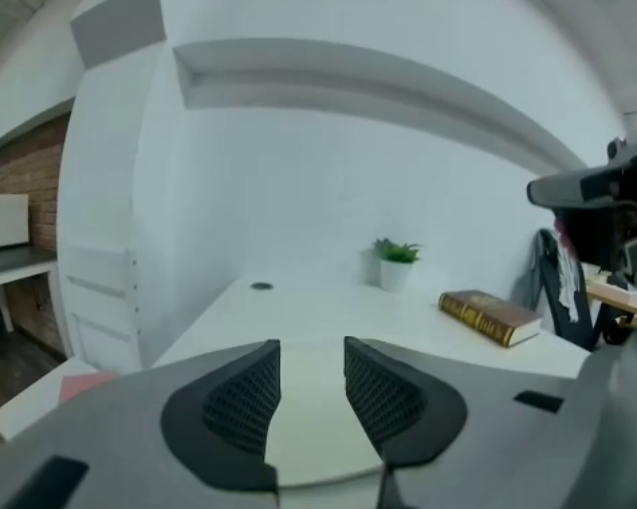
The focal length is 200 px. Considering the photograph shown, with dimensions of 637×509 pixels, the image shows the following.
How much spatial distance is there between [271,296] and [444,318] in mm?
439

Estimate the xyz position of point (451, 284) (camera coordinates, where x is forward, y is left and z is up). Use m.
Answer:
(0.751, -0.539, -0.128)

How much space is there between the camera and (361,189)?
2.134 feet

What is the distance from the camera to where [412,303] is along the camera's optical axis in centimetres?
54.7

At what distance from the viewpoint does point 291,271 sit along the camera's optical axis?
0.669 meters

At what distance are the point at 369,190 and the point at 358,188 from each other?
39mm

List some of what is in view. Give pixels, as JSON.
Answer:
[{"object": "pale page", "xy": [321, 440]}]

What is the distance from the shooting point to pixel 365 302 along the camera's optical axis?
1.786 feet

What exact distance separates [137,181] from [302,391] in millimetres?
606

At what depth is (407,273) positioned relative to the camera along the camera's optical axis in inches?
24.20

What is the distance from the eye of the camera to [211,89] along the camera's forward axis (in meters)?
0.528

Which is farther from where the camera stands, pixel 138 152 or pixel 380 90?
pixel 380 90

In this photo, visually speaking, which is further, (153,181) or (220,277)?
(220,277)

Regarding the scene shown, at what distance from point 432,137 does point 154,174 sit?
3.142 ft

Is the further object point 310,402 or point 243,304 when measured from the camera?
point 243,304

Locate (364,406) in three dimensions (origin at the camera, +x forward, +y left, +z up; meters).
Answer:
(0.088, -0.023, -0.076)

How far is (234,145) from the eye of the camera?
1.899ft

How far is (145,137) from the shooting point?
1.267 feet
